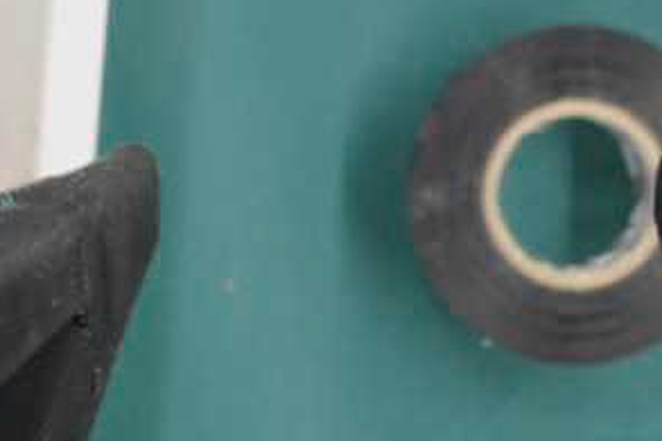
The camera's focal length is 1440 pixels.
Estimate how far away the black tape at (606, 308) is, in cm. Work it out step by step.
Actual size ~ 6.7 cm
Opposite edges: (512, 348), (616, 32)
Apparent size = sqrt((616 - 512)**2 + (348 - 32)**2) = 333 px
Depth = focal length * actual size / apparent size = 1440 * 6.7 / 333 = 29.0 cm
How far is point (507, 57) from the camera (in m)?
0.292
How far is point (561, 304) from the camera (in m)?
0.290
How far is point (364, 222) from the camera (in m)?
0.308
